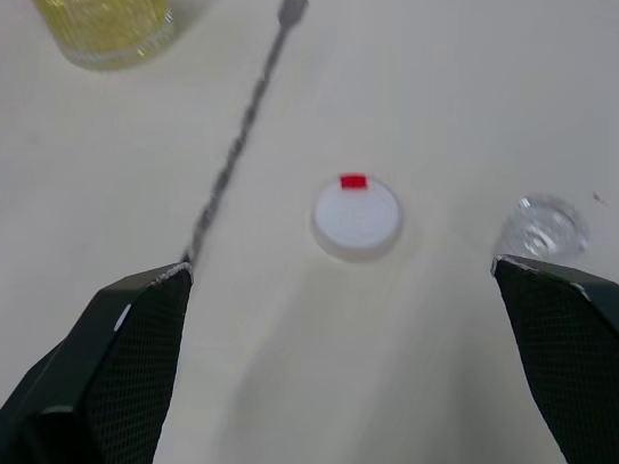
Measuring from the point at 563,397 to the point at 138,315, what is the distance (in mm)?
73

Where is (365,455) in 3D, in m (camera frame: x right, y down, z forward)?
(0.019, 0.075, 0.148)

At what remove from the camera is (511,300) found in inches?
3.79

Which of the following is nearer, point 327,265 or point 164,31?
point 327,265

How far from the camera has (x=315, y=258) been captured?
7.56 inches

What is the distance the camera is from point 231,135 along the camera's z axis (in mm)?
227

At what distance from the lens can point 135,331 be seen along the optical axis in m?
0.069

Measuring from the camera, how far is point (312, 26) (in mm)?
271

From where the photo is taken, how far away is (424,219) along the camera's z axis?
20.1 cm

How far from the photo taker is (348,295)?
18.4 cm

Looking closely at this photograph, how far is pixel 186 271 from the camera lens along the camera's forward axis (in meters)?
0.101

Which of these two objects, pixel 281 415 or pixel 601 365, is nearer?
pixel 601 365

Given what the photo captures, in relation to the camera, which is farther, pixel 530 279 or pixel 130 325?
pixel 530 279

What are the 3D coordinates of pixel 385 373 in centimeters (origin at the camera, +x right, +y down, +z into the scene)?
(2.8, 5.3, 16.5)

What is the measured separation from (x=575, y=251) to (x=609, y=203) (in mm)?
36

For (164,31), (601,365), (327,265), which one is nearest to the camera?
(601,365)

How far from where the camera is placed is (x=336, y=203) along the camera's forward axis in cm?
20.3

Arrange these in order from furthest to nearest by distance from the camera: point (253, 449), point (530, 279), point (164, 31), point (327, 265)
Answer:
point (164, 31) → point (327, 265) → point (253, 449) → point (530, 279)

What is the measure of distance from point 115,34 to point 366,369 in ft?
0.690

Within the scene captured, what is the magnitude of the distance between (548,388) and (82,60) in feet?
0.854

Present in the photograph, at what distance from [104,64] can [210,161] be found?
0.089 meters

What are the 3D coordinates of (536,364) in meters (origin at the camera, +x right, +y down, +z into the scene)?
(0.043, 0.025, 0.085)

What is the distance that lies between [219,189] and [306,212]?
0.042 metres
